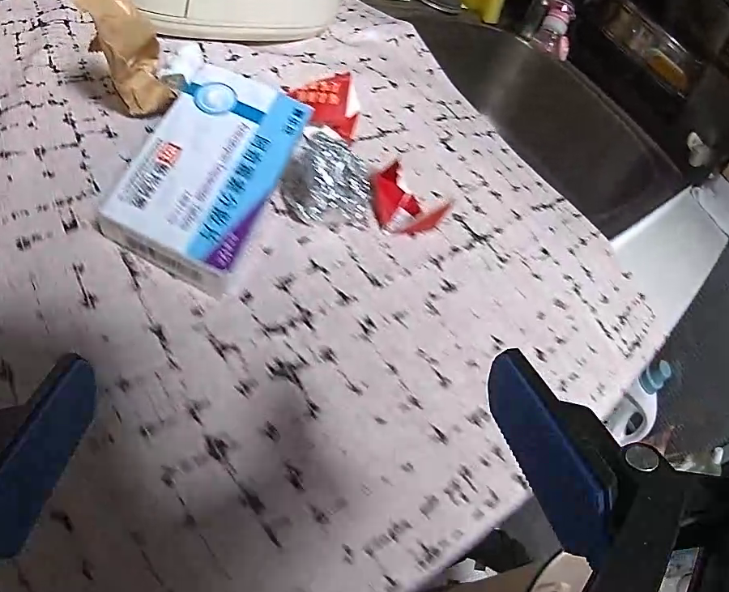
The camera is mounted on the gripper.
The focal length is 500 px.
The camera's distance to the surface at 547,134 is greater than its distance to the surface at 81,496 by 34 cm.
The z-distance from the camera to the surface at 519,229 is 32 cm.
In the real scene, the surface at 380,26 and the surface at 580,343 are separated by 32 cm, point to point.
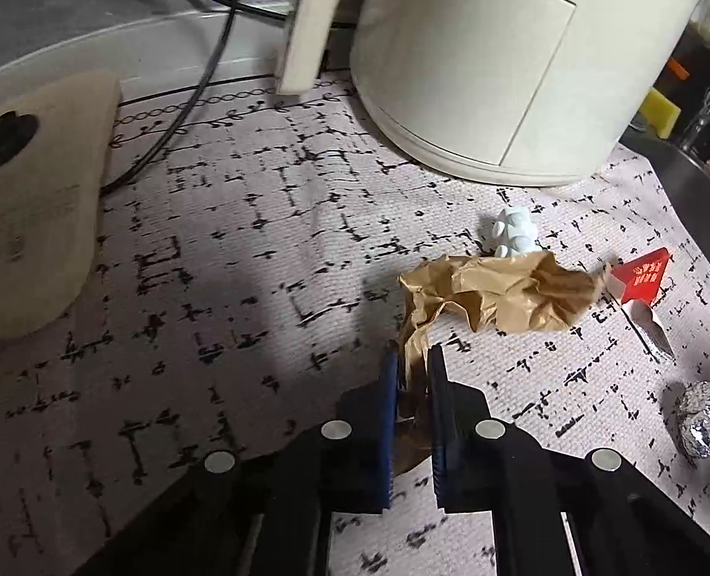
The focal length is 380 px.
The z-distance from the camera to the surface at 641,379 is 17 cm.
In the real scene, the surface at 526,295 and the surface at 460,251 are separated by 6 cm, point to point.
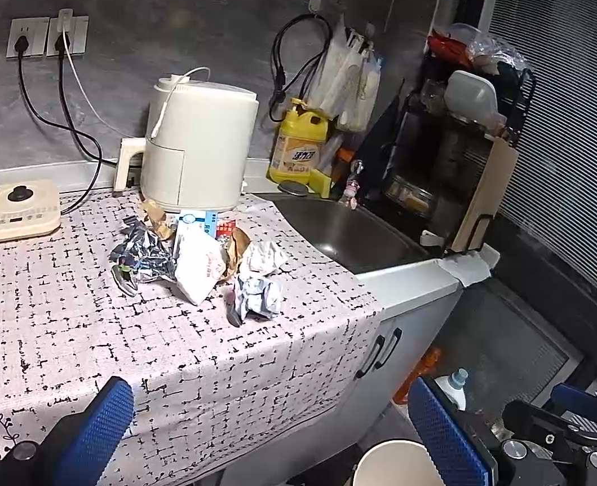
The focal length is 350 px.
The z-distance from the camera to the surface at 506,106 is 76 cm.
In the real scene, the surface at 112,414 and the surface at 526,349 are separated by 109 cm, point to point.
